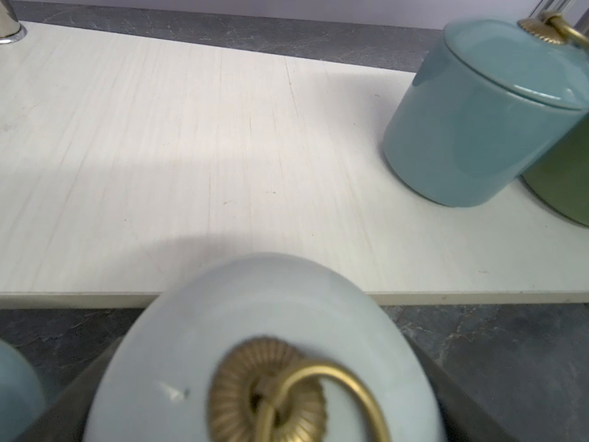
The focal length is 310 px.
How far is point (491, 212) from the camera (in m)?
0.190
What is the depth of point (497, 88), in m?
0.135
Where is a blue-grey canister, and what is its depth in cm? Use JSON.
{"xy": [507, 84], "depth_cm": 13.3}
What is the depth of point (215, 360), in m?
0.059
